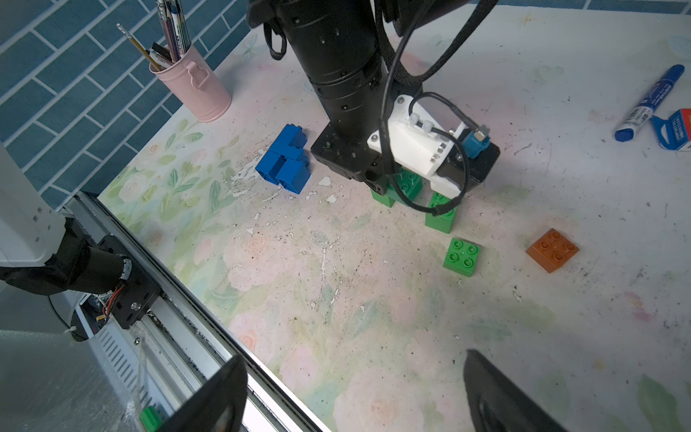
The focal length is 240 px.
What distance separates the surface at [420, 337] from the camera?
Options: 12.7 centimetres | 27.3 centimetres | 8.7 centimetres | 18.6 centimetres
27.3 centimetres
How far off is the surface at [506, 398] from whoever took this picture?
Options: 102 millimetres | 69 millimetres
69 millimetres
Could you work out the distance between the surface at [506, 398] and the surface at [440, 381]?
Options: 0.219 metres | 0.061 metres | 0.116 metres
0.219 metres
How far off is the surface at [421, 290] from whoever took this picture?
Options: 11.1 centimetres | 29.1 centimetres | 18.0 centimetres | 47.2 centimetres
29.1 centimetres
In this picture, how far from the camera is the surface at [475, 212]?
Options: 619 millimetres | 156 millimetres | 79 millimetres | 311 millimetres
311 millimetres
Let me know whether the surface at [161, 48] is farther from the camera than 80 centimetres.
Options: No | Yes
No
